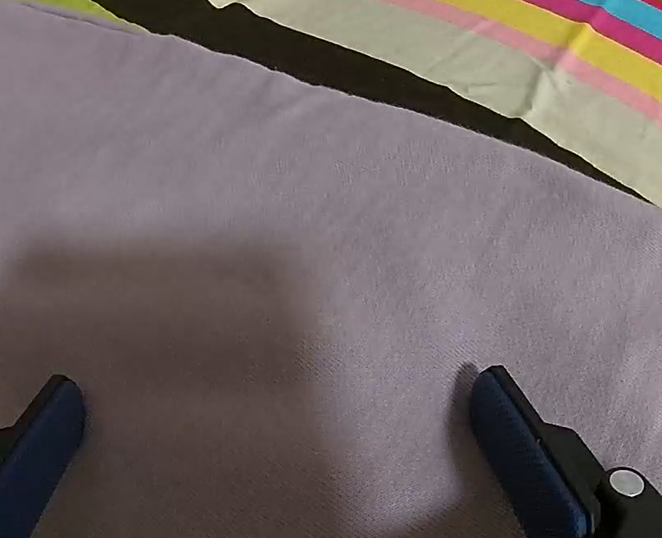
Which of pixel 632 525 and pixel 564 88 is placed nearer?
pixel 632 525

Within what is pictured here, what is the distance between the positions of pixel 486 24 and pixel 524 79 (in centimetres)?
5.6

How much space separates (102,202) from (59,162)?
1.33 inches

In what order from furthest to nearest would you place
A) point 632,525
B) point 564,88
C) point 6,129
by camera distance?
point 564,88
point 6,129
point 632,525

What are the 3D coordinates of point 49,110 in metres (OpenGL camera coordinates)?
(-0.121, 0.069, -0.188)

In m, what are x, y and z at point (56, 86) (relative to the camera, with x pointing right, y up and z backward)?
(-0.124, 0.083, -0.196)

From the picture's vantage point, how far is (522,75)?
0.22 m

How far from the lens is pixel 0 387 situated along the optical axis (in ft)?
0.40

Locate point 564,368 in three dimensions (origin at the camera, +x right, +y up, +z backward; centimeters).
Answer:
(6.1, -2.6, -12.1)

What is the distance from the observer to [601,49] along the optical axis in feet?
0.78

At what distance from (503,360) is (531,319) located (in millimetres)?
14

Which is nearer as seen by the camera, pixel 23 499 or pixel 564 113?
pixel 23 499

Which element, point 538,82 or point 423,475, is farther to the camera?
point 538,82

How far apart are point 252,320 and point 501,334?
0.07 m

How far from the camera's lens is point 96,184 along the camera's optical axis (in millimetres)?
161

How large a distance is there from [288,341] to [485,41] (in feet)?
0.65

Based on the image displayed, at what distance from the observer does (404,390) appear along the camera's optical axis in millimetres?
121

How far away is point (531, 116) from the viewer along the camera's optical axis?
0.20 m

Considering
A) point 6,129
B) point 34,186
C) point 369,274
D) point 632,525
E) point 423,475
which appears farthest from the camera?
point 6,129

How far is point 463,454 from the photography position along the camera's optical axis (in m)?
0.11

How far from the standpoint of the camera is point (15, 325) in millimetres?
132

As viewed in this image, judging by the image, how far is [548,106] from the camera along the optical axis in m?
0.20

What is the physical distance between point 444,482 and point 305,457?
33 millimetres
